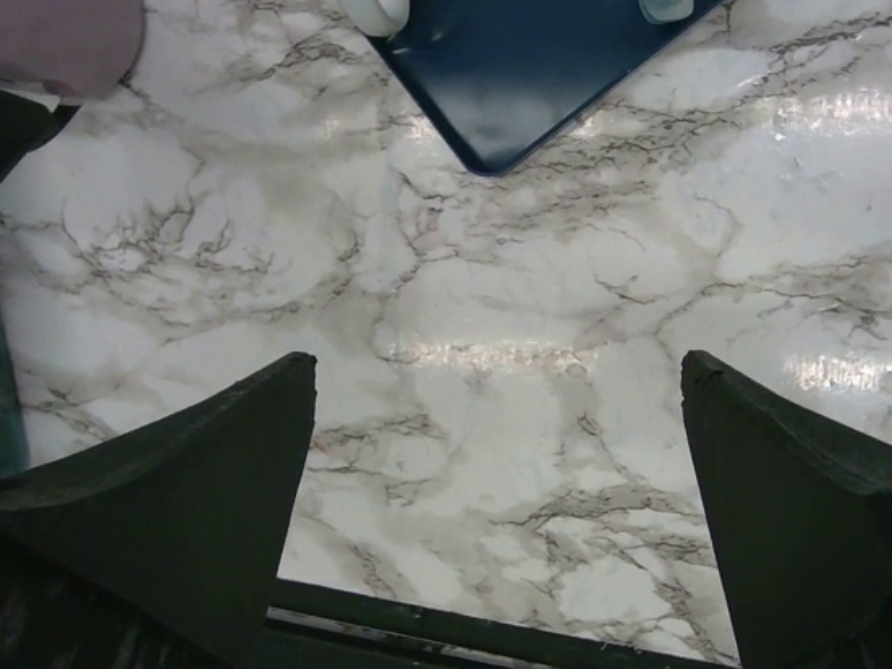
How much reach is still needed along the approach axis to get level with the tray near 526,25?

20 centimeters along the approach axis.

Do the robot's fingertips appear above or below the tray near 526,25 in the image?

The robot's fingertips appear below the tray near 526,25 in the image.

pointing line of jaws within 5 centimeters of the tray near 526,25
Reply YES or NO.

YES

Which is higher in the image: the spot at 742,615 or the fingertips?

In the image, the fingertips appear higher than the spot at 742,615.

